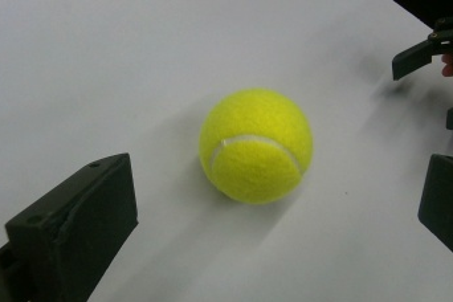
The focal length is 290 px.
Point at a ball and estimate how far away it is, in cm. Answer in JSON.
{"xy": [254, 145], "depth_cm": 14.0}
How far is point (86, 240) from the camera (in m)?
0.068
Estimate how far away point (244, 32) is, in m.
0.277
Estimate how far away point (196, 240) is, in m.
0.167
